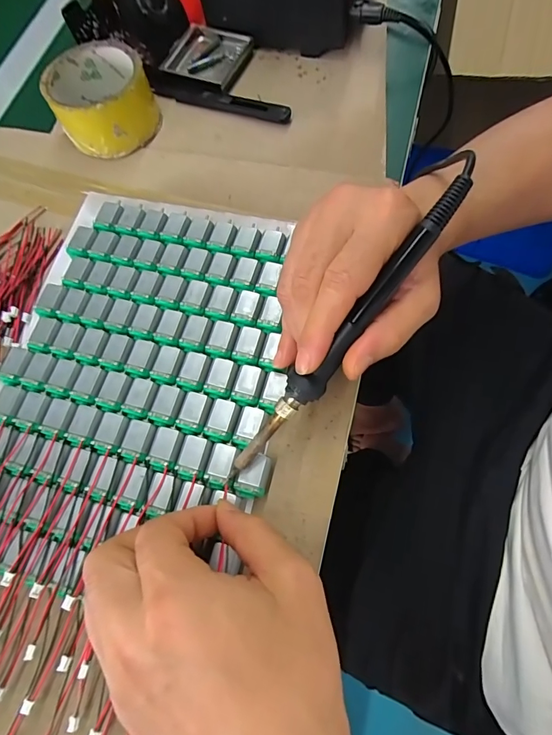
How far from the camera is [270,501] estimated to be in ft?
0.828

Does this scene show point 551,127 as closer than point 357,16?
Yes

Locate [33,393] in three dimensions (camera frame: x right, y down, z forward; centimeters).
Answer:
(-16.4, 1.8, 27.5)

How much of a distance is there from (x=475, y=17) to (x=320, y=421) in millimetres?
738

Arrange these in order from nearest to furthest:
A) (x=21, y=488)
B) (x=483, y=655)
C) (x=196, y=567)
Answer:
1. (x=196, y=567)
2. (x=21, y=488)
3. (x=483, y=655)

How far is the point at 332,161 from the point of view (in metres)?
0.341

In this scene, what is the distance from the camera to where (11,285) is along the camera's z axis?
31.6 centimetres

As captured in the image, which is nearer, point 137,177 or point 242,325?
point 242,325

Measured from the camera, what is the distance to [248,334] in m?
0.279

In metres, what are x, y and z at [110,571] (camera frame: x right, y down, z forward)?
(-0.075, 0.093, 0.186)

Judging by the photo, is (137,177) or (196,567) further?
(137,177)

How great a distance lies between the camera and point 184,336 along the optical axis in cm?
28.0

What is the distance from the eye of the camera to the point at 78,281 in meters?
0.302

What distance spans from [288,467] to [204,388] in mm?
74

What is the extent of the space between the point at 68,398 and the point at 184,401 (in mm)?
79

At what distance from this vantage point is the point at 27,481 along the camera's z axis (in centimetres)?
25.3

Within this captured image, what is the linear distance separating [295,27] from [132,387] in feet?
1.163

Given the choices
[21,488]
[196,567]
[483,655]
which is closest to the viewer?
[196,567]

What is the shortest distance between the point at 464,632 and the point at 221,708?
29.0 cm

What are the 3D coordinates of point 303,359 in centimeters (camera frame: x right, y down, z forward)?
(1.4, -0.4, 21.5)

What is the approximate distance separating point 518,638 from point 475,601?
3.6cm

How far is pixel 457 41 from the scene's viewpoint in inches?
26.59

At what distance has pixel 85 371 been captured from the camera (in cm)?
27.8
